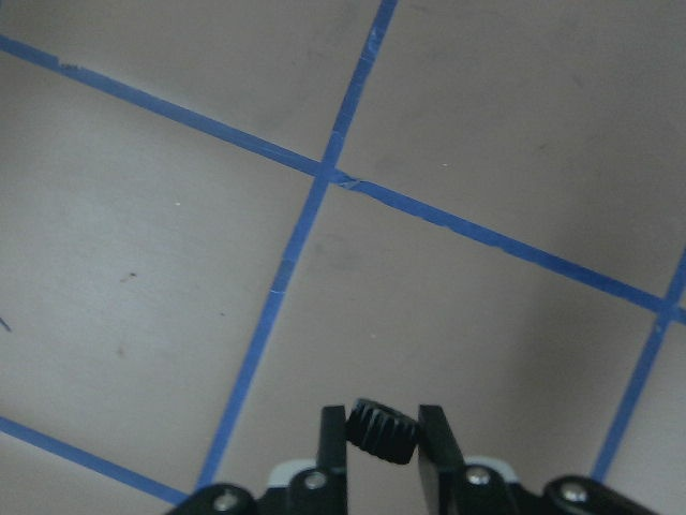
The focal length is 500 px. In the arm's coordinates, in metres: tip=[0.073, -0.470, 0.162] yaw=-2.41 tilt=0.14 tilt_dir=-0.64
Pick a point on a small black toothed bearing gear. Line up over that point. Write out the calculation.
Small black toothed bearing gear: pixel (383, 429)
Going straight down, the gripper lands at: (381, 437)
Offset right in the picture: about 0.000 m
Offset up in the picture: about 0.006 m
Picture right, in the arm's axes = (cos(yaw), sin(yaw)) = (cos(-2.41), sin(-2.41)) = (-0.744, -0.668)
Picture up, in the arm's axes = (-sin(yaw), cos(yaw)) = (0.668, -0.744)
Move = offset right * picture right + offset up * picture up = 0.000 * (-0.744, -0.668) + 0.006 * (0.668, -0.744) = (0.004, -0.004) m
Target = tip + move = (0.073, -0.470) + (0.004, -0.004) = (0.077, -0.474) m
Distance to move = sqrt(0.004^2 + (-0.004)^2) = 0.006 m
Lined up before moving (within 0.02 m)? 0.006 < 0.02, so yes
